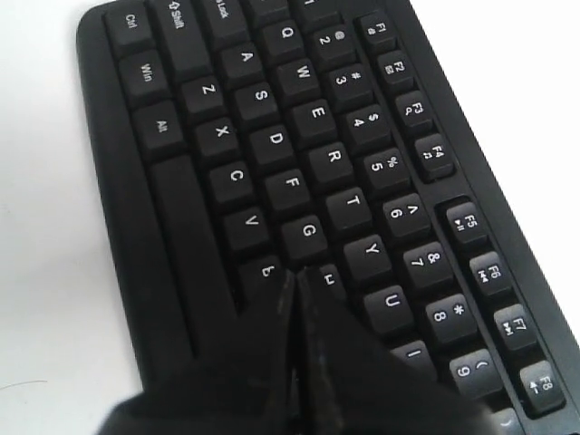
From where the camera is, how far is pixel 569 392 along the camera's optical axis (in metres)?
0.150

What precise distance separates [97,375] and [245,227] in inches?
3.12

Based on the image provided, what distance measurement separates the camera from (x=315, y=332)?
83 mm

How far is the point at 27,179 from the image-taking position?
189 millimetres

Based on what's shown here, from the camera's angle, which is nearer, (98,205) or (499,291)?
(499,291)

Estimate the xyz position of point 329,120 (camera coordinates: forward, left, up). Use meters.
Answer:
(0.175, -0.016, 0.031)

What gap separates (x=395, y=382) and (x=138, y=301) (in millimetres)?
122

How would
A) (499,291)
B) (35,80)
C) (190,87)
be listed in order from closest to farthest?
(499,291)
(190,87)
(35,80)

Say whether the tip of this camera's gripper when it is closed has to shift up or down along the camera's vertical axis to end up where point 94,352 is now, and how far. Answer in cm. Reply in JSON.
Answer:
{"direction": "down", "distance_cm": 2.5}

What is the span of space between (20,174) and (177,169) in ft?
0.237

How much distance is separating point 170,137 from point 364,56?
0.282ft

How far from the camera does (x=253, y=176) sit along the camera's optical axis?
172 millimetres

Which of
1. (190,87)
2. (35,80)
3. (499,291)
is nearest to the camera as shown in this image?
(499,291)

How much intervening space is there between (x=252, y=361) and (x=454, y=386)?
0.106 metres

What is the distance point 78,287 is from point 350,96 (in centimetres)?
13.2

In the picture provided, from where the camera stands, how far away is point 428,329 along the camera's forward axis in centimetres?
15.5

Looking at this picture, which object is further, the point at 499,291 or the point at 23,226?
the point at 23,226

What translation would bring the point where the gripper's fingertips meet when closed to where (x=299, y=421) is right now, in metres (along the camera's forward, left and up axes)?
(0.026, -0.002, -0.039)

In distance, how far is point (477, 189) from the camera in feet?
0.558

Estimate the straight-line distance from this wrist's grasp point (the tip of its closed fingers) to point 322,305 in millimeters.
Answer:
30

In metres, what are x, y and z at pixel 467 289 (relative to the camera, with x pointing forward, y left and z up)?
(0.160, -0.063, -0.032)

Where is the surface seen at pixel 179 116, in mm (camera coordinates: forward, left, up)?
(178, 44, 33)

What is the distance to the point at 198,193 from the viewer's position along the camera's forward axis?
168mm

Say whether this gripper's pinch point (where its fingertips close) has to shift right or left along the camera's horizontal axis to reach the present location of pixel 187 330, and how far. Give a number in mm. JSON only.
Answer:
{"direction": "left", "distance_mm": 38}

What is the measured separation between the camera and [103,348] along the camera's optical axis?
172 millimetres

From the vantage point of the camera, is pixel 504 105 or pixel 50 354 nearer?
pixel 50 354

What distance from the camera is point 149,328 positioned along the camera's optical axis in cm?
16.0
